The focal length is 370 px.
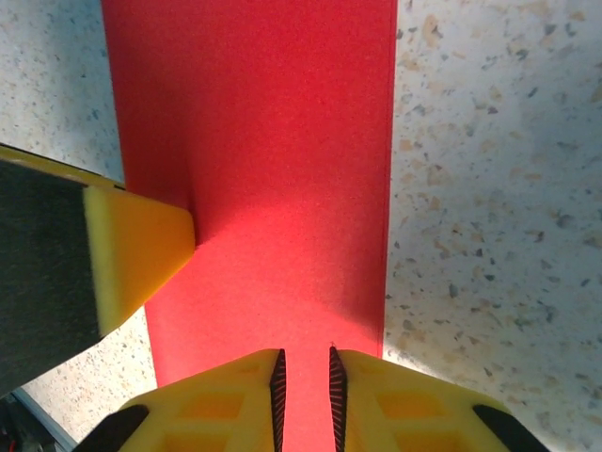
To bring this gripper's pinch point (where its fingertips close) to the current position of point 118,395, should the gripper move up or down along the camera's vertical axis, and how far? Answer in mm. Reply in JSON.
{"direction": "down", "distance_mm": 65}

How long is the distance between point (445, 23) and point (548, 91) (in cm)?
2.4

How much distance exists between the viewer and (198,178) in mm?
120

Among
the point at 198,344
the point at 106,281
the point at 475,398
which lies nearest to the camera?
the point at 475,398

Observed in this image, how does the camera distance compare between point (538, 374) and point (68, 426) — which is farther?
point (68, 426)

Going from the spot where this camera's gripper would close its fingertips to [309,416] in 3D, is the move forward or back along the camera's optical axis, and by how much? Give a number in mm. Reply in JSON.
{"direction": "forward", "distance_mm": 31}

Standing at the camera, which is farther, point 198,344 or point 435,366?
point 198,344

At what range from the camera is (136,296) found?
0.303 feet

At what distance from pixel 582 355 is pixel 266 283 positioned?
0.081 m

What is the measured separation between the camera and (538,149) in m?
0.069

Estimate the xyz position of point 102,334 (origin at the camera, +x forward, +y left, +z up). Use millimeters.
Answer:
(86, 47, -25)

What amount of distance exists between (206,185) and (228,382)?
0.066m

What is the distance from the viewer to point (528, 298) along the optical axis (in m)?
0.077

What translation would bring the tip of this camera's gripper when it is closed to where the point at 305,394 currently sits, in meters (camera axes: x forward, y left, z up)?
(0.029, 0.000, -0.020)

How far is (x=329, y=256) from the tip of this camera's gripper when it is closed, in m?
0.029

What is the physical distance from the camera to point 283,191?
103 mm

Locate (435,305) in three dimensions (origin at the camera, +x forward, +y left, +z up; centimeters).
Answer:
(8.9, -3.2, -1.8)

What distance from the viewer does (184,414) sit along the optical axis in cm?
6.3

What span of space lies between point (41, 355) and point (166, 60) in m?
0.090

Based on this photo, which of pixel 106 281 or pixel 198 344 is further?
pixel 198 344

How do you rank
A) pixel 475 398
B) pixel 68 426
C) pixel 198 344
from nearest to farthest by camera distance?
pixel 475 398 < pixel 198 344 < pixel 68 426

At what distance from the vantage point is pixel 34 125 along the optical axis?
0.192 meters

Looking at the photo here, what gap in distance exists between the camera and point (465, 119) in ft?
0.246

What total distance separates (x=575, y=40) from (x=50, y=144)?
0.709 feet

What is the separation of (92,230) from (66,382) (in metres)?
0.260

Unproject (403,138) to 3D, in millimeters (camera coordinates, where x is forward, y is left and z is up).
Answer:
(83, -23, 21)

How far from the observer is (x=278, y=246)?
4.30 inches
